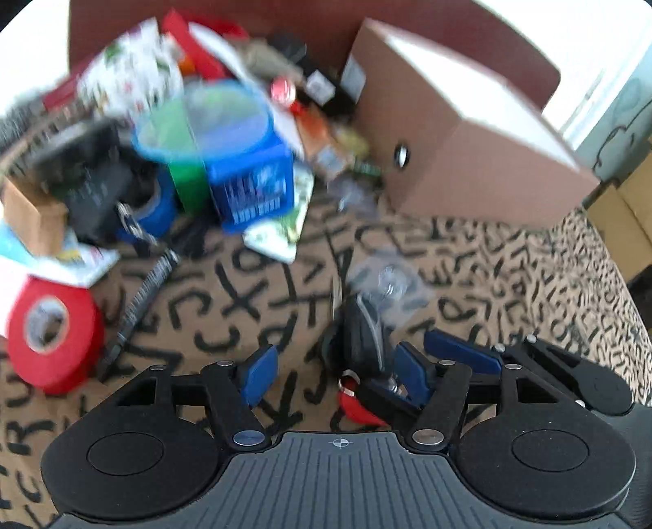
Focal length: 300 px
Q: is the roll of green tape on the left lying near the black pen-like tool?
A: The tape roll on the left next to that tool is red, not green.
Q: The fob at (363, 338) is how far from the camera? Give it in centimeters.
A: I'd estimate 15.0 centimeters.
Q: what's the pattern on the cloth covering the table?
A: It has black letter-like marks scattered over a tan background.
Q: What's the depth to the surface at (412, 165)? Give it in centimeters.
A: About 24.8 centimeters from the camera.
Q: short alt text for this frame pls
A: Gripper over a cluttered table
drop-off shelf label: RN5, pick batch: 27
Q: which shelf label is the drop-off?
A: RN5
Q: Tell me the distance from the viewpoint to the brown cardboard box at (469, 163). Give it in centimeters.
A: About 22.7 centimeters.
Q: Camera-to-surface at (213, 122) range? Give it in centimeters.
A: 15.8 centimeters from the camera.
